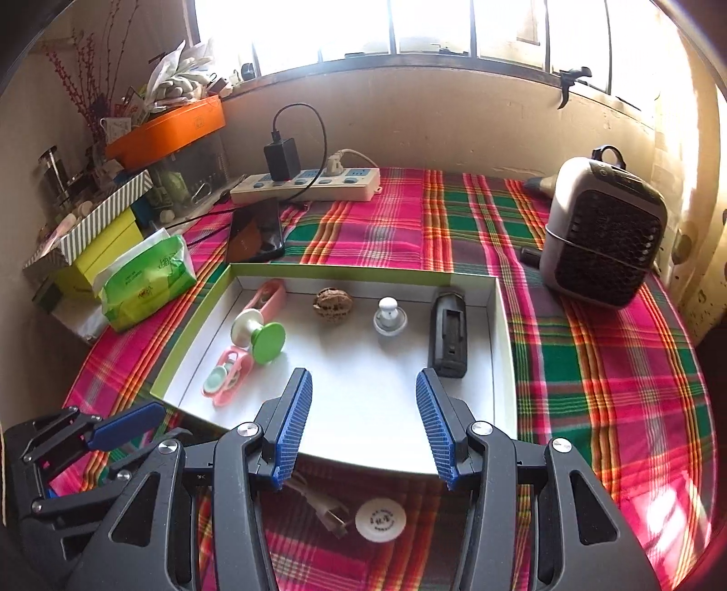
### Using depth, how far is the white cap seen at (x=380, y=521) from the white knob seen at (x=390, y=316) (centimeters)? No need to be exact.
Best guess: 14 cm.

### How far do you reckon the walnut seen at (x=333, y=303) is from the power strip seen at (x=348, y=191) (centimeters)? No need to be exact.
That's roughly 23 cm.

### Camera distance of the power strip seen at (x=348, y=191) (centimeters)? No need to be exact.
Approximately 37 cm.

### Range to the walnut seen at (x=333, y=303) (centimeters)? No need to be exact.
It's about 21 cm away.

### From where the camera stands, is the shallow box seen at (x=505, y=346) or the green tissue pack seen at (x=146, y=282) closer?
The shallow box, it seems.

